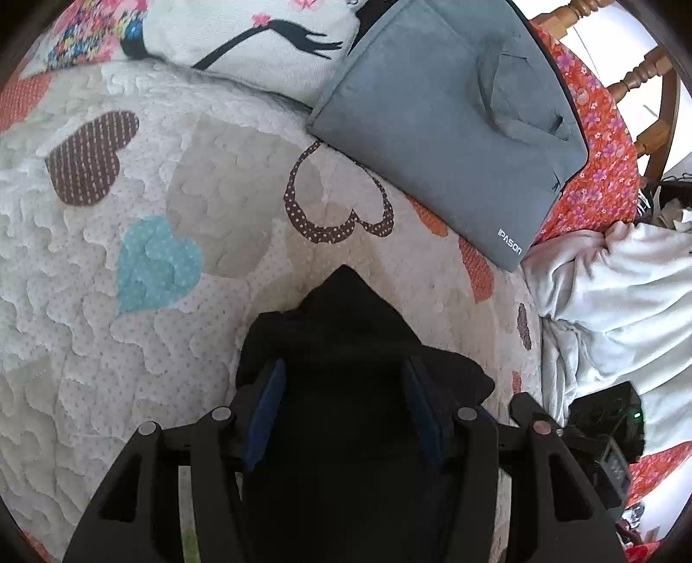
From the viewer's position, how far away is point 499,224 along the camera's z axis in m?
0.311

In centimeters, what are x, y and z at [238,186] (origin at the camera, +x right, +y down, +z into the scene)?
(-7.0, -6.9, 15.6)

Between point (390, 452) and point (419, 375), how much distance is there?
1.79 inches

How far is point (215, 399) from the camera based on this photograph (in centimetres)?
10.9

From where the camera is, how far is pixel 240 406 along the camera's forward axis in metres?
0.080

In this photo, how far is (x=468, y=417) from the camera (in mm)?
71

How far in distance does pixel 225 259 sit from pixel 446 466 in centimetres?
14.1

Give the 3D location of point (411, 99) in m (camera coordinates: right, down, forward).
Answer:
(0.063, -0.180, 0.197)

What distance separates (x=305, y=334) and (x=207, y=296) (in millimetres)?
56

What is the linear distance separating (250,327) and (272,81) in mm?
208

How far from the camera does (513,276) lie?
406 millimetres

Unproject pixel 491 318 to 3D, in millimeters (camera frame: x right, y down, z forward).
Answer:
(184, 33, 296)

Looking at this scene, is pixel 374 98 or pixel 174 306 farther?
pixel 374 98

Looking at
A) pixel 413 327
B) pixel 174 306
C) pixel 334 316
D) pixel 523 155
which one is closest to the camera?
pixel 174 306

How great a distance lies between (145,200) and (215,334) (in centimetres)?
9.1

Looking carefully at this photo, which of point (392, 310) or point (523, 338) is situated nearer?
point (392, 310)

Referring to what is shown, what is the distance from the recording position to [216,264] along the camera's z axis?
0.440 feet

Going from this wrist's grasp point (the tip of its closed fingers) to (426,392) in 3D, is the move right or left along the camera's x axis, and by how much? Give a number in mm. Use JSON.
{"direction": "right", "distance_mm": 31}

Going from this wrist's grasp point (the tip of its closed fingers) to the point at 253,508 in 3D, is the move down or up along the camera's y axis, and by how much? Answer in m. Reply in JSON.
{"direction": "down", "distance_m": 0.068}

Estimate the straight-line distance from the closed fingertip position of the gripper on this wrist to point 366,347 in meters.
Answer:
0.015

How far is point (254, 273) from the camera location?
14.5 cm

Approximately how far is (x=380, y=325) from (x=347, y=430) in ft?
0.194

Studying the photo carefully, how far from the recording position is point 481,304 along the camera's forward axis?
287 millimetres

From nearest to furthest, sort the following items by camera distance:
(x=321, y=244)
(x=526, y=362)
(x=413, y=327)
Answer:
(x=321, y=244) < (x=413, y=327) < (x=526, y=362)

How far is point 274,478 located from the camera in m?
0.099

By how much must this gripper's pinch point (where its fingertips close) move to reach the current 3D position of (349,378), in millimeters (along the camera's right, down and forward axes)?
(2, 6, -11)

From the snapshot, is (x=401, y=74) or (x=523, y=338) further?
(x=523, y=338)
